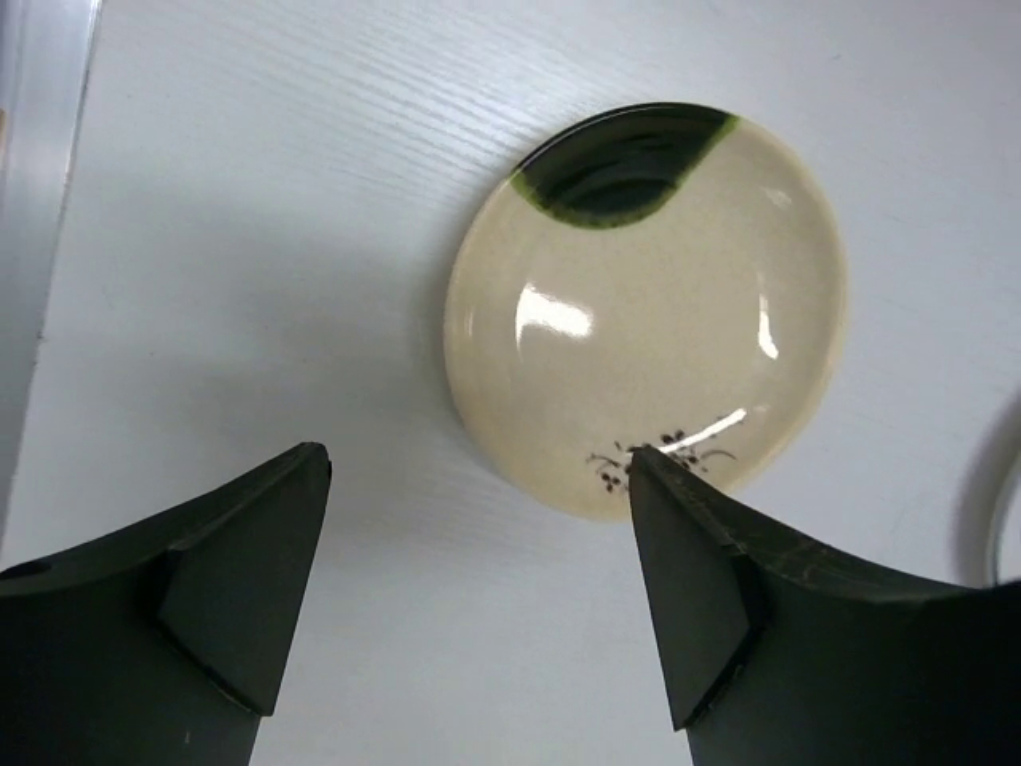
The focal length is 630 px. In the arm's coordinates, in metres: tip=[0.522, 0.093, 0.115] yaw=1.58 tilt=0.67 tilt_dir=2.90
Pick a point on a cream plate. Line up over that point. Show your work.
Cream plate: at (646, 294)
Where the gripper would land: (444, 382)
Offset right in the image ≈ 0.077 m
Offset up in the image ≈ 0.030 m
Image right, in the arm's axes = (cos(yaw), sin(yaw)) = (cos(1.58), sin(1.58)) = (-0.009, 1.000)
Image up, in the arm's axes = (-sin(yaw), cos(yaw)) = (-1.000, -0.009)
Move = offset right × image right + offset up × image up = 0.077 × (-0.009, 1.000) + 0.030 × (-1.000, -0.009) = (-0.031, 0.077) m
New position = tip + move = (0.522, 0.093) + (-0.031, 0.077) = (0.491, 0.170) m
Distance to move = √((-0.031)² + 0.077²) = 0.083 m
Lined up before the move (within 0.02 m)? 0.083 ≥ 0.02, so no
